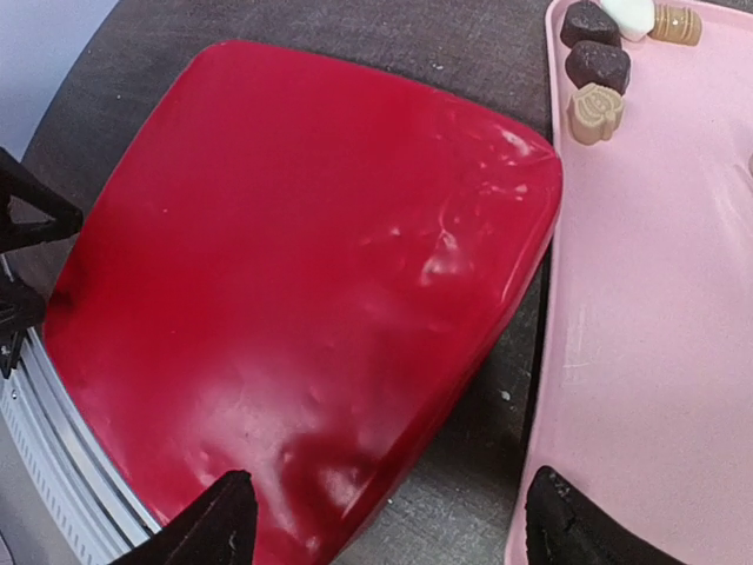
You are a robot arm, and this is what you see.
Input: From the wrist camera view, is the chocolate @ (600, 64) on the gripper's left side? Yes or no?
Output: No.
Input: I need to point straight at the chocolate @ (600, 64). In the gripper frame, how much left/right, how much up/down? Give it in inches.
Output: Right: 3.9 inches and up: 4.7 inches.
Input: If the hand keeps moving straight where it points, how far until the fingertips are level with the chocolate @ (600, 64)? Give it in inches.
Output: About 4.5 inches.
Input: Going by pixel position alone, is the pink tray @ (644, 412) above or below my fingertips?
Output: Above.
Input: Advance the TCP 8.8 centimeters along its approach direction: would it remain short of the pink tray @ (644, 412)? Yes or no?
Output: No.
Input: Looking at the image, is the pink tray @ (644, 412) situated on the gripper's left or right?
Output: Right.
